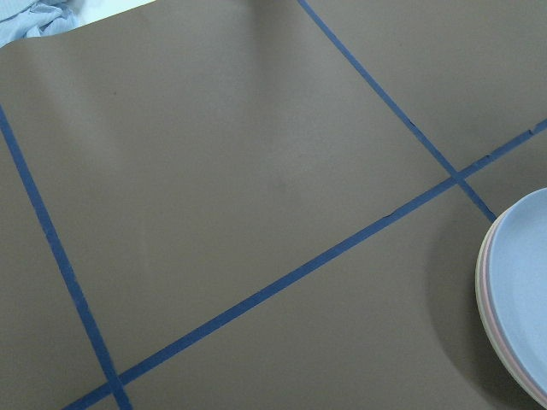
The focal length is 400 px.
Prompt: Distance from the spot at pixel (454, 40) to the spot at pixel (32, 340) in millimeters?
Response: 592 millimeters

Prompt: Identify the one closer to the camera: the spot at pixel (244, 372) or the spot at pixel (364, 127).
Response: The spot at pixel (244, 372)

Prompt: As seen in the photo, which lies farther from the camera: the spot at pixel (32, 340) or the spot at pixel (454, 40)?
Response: The spot at pixel (454, 40)

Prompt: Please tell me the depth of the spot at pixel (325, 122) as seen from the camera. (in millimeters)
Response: 458 millimeters

